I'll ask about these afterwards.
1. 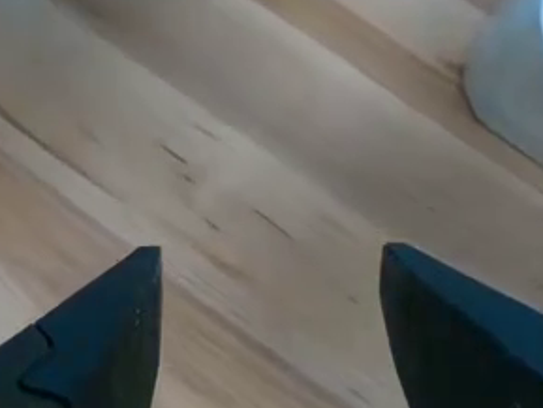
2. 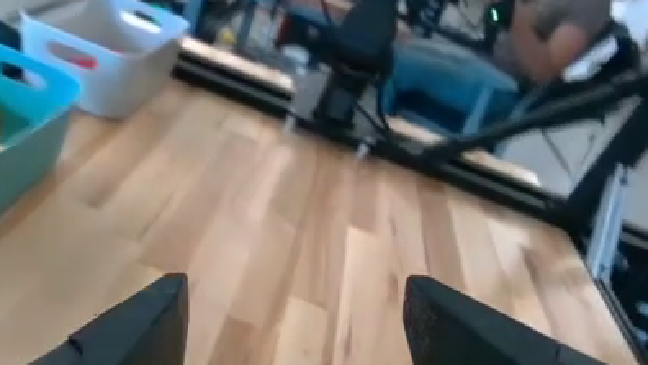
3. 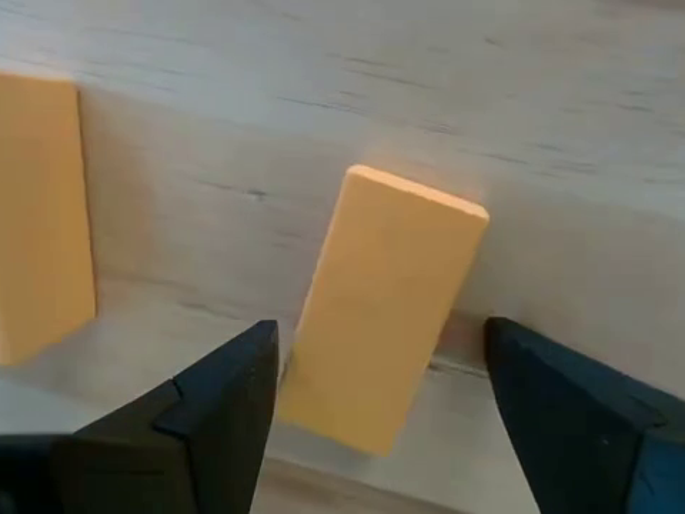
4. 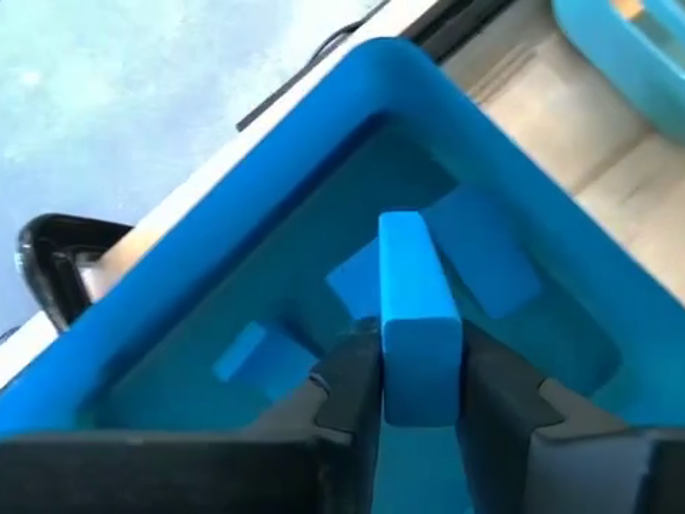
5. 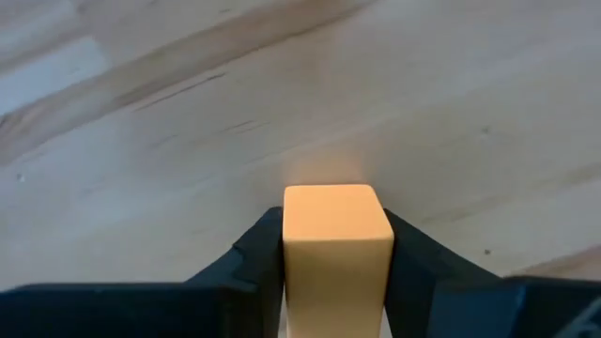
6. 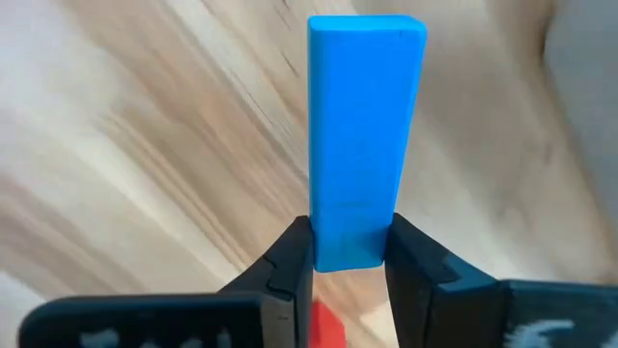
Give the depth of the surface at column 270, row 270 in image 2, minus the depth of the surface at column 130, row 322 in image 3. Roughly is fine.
33 centimetres.
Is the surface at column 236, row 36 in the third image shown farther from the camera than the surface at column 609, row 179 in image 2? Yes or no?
No.
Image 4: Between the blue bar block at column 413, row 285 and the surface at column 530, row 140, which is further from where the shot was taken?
The surface at column 530, row 140.
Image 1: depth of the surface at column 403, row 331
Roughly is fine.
10 centimetres.
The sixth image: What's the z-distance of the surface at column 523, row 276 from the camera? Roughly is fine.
18 centimetres.
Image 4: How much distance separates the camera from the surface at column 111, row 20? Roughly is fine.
125 centimetres.
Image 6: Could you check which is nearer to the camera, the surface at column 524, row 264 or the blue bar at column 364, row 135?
The blue bar at column 364, row 135.
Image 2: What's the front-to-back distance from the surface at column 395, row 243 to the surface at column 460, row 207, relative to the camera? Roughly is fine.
14 centimetres.
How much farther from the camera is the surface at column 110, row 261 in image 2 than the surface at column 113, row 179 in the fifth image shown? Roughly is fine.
30 centimetres.
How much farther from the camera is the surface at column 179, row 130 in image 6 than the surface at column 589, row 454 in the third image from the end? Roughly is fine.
9 centimetres.
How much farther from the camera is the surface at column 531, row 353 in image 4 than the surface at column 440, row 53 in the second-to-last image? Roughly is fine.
13 centimetres.
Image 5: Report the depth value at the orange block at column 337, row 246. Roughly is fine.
8 centimetres.
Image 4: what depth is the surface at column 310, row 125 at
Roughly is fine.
20 centimetres.
